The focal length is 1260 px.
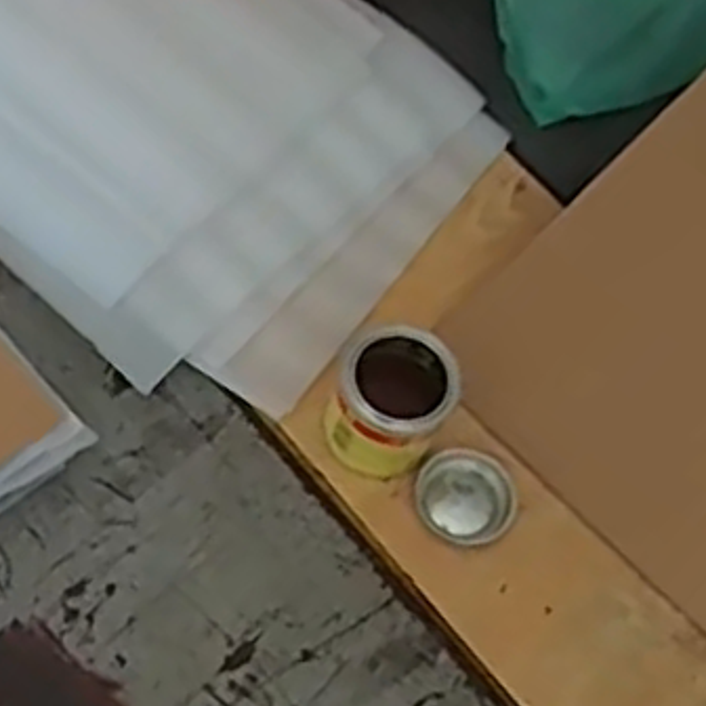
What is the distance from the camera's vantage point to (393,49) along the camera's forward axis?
73.4cm

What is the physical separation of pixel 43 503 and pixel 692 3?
1.427ft

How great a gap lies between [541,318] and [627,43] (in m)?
0.166

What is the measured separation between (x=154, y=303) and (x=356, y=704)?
22.2 centimetres

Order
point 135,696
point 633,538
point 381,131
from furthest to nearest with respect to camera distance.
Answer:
point 381,131, point 633,538, point 135,696

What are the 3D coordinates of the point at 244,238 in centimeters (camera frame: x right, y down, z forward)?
(-5.6, -5.9, 65.7)

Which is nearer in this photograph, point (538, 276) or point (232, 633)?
point (232, 633)

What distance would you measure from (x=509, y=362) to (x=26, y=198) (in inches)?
10.72

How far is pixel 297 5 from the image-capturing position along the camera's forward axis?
726mm

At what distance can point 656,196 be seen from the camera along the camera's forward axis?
67.0 cm

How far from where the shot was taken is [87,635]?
22.94 inches

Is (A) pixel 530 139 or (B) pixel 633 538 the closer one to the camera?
(B) pixel 633 538

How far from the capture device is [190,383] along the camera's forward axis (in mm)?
651

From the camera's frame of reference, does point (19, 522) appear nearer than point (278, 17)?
Yes

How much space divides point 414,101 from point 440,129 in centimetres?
2.1

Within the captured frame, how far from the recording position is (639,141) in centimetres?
68.5

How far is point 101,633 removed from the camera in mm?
584

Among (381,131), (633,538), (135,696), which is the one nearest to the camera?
(135,696)

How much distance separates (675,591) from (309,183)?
0.915 ft

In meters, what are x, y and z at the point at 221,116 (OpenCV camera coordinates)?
(-0.071, -0.127, 0.688)

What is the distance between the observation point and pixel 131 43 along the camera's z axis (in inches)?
27.49

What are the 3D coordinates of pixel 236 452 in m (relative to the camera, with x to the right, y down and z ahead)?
(-0.059, 0.051, 0.640)

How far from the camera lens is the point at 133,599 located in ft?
1.952
